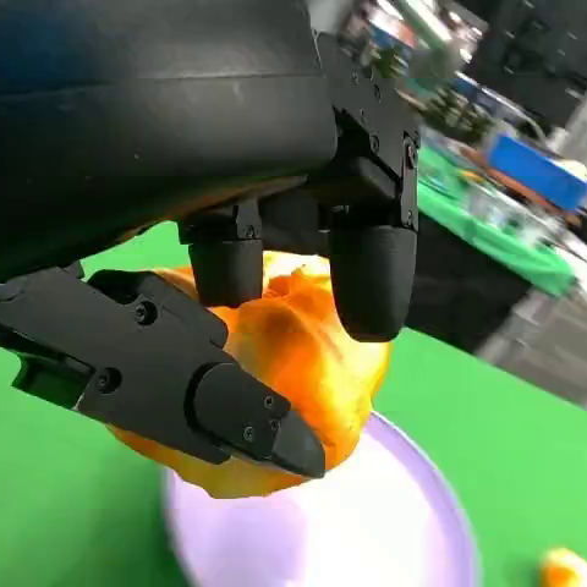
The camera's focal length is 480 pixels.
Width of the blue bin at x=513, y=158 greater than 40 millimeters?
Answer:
yes
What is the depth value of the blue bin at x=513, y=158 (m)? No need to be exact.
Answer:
The depth of the blue bin at x=513, y=158 is 1.08 meters.
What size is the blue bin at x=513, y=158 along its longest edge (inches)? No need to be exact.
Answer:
Measured end to end, the blue bin at x=513, y=158 is approximately 9 inches.
